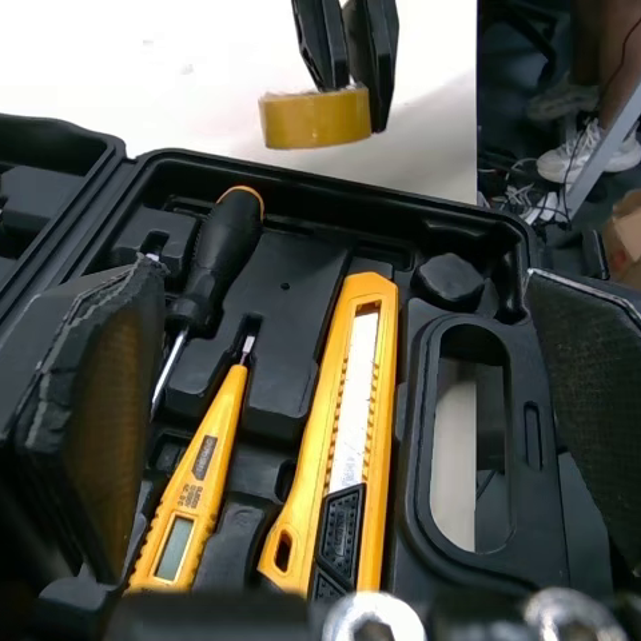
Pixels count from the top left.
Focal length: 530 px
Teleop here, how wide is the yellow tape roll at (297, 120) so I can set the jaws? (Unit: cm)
about 2 cm
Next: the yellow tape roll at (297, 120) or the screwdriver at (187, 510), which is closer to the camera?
the screwdriver
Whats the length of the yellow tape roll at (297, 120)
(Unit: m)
about 0.04 m
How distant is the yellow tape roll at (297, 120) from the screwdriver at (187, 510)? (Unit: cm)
about 15 cm
